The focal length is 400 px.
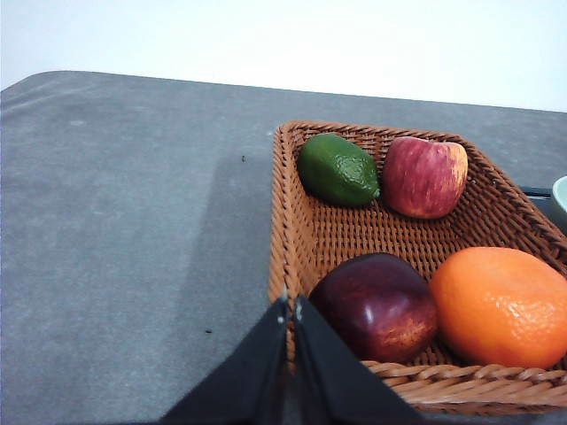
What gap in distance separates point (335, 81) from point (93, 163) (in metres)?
0.432

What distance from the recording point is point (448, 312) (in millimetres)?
221

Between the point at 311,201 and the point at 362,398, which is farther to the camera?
the point at 311,201

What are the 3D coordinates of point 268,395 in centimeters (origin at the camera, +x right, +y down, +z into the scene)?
(-0.5, 3.6, 8.0)

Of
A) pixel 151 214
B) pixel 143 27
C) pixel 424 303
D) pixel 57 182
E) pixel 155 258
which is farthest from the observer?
pixel 143 27

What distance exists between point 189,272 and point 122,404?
4.14 inches

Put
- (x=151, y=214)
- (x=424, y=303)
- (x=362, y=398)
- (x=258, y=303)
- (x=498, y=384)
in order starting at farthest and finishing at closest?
(x=151, y=214) → (x=258, y=303) → (x=424, y=303) → (x=498, y=384) → (x=362, y=398)

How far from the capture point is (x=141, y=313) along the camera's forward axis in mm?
264

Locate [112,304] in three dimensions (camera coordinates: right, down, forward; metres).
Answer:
(-0.121, 0.061, 0.268)

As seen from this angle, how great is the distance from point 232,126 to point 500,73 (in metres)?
0.485

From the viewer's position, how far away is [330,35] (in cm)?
65.7

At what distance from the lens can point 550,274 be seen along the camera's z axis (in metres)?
0.223

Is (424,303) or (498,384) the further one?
(424,303)

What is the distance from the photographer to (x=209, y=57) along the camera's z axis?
2.189 feet

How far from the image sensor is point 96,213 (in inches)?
13.76

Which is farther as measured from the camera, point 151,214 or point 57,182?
point 57,182

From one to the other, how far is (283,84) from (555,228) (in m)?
0.519

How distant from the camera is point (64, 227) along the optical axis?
330mm

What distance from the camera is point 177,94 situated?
627 millimetres

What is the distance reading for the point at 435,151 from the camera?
330mm

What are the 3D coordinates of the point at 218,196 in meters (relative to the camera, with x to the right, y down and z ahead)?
(-0.075, -0.016, 0.393)

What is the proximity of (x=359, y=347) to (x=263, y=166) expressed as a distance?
29.1 cm

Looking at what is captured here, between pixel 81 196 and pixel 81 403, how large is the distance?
0.700ft
